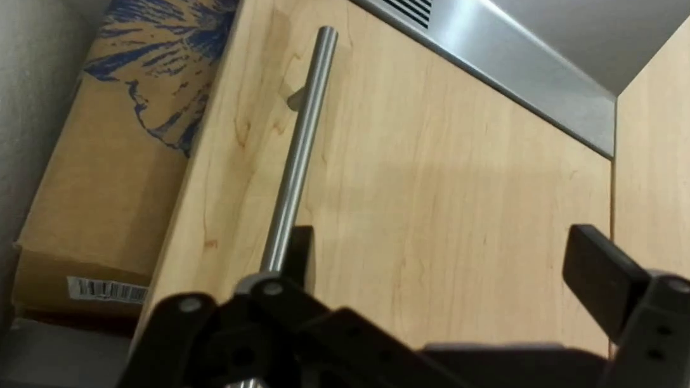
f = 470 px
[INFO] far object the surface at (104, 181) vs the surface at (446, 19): the surface at (446, 19)
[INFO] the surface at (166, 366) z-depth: 8.9 centimeters
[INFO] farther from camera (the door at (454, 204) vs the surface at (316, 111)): the door at (454, 204)
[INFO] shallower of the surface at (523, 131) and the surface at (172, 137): the surface at (172, 137)
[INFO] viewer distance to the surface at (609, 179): 44.5 centimeters
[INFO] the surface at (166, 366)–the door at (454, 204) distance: 26.6 centimeters
